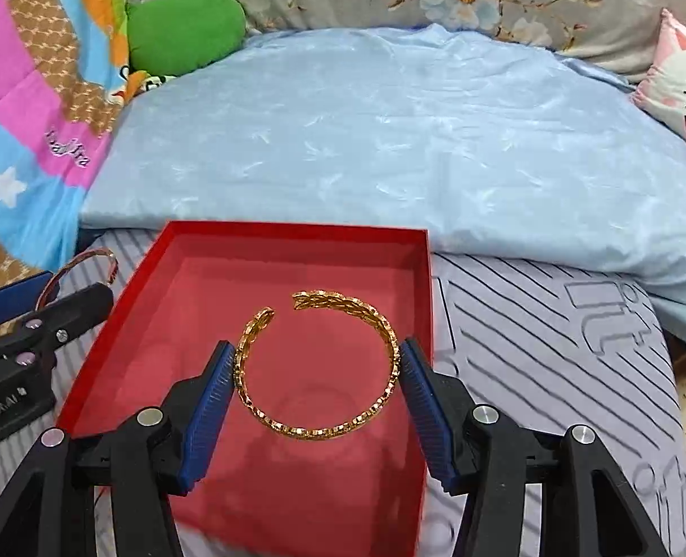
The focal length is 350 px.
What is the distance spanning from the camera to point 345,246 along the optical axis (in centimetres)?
29.8

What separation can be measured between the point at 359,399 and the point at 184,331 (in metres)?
0.16

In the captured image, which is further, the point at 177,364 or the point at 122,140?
the point at 122,140

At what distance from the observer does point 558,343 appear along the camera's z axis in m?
0.25

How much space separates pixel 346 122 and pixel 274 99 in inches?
6.25

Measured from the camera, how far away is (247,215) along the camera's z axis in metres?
0.32

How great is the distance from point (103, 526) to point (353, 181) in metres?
0.39

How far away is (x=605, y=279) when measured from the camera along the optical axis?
0.953 ft

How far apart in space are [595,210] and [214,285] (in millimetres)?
409

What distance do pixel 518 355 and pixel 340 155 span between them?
0.28m

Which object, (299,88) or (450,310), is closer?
(450,310)

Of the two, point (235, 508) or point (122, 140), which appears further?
point (122, 140)

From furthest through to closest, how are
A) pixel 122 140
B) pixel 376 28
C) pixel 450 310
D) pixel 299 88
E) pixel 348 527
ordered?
1. pixel 376 28
2. pixel 299 88
3. pixel 122 140
4. pixel 450 310
5. pixel 348 527

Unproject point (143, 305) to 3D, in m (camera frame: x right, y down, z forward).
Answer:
(-0.176, 0.026, 0.276)

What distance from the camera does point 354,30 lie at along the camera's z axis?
0.78m

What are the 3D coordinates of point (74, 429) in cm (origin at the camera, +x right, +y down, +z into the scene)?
(-19.6, 11.7, 18.7)

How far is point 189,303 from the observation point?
29.9cm

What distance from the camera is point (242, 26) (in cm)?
77.6

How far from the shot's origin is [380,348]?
26.2 centimetres

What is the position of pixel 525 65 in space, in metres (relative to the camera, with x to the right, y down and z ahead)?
(0.448, -0.496, 0.640)

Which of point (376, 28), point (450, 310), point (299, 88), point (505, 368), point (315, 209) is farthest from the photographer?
point (376, 28)

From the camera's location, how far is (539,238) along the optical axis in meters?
0.29

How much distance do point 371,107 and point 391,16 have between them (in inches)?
22.07
